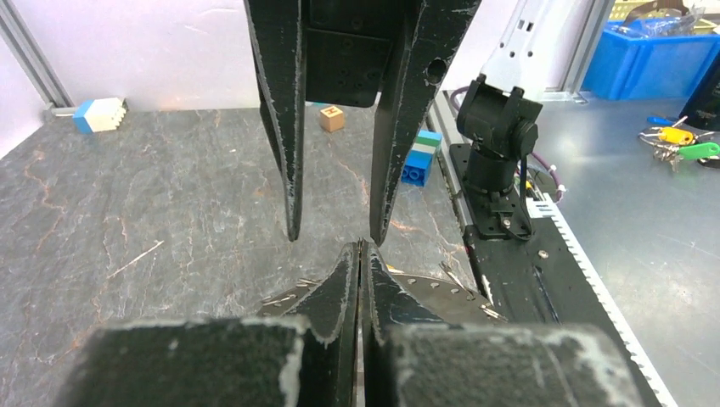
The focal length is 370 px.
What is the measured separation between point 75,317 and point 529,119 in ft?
1.72

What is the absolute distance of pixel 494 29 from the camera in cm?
66.9

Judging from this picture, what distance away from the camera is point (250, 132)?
63.5 cm

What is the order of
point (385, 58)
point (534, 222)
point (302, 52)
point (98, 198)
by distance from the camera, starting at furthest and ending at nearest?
point (98, 198)
point (534, 222)
point (385, 58)
point (302, 52)

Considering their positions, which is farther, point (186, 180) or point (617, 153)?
point (617, 153)

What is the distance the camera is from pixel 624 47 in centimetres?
64.0

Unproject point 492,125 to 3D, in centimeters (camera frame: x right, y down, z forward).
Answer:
(14.2, -8.9, 40.9)

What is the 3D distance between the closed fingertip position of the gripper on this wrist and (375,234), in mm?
20

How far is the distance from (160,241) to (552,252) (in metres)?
0.47

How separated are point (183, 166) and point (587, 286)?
565mm

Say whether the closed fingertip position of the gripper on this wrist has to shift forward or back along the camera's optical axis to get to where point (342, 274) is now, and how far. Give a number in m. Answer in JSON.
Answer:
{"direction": "back", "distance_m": 0.041}

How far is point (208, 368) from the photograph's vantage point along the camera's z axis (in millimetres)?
31

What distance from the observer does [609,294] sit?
15.05 inches

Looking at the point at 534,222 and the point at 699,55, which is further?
the point at 699,55

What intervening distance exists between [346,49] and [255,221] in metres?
0.35

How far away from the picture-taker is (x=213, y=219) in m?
0.48

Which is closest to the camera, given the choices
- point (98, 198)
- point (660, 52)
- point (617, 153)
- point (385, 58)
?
point (385, 58)

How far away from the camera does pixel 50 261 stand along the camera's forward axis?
0.43 m

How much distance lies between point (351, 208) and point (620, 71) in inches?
22.25

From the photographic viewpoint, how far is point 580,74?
71.2 centimetres

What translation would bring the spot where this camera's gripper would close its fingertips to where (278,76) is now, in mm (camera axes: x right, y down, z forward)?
(-30, -66, -15)

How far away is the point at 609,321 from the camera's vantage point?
0.36m

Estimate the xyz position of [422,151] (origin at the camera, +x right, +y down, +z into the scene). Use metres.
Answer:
(0.082, -0.077, 0.530)

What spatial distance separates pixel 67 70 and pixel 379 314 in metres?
0.88

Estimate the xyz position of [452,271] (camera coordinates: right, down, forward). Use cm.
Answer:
(9.6, 7.5, 41.0)

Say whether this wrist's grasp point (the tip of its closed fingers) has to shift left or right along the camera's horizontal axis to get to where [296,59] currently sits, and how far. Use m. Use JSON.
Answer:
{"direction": "left", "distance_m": 0.023}

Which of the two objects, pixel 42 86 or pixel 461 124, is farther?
pixel 42 86
